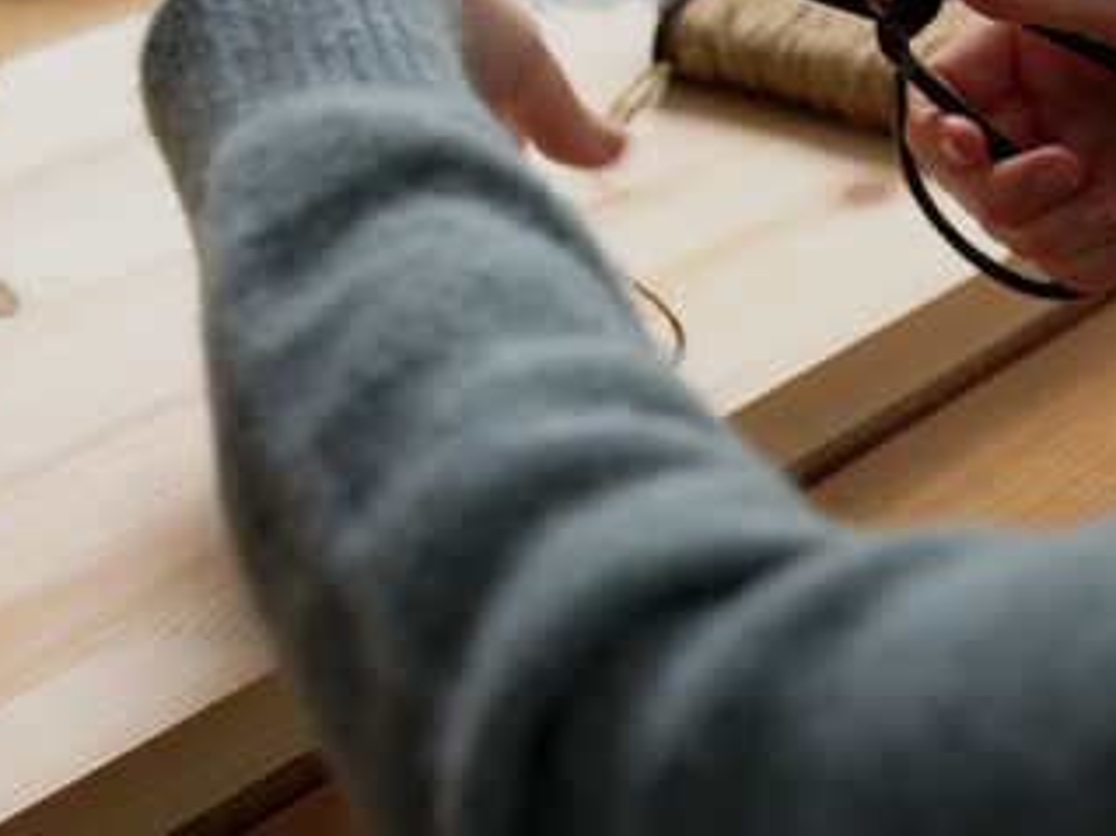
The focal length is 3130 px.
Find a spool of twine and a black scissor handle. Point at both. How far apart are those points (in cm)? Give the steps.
Spool of twine: at (788, 47), depth ~ 98.2 cm
Black scissor handle: at (1093, 54), depth ~ 85.5 cm
Gap across the image ~ 7.5 cm
Depth gap = 98.2 - 85.5 = 12.7 cm
Total distance = sqrt(gap across the image**2 + depth gap**2) = sqrt(7.5**2 + 12.7**2) = 14.7 cm
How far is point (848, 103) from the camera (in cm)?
97.7
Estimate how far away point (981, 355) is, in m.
0.930
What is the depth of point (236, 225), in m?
0.646
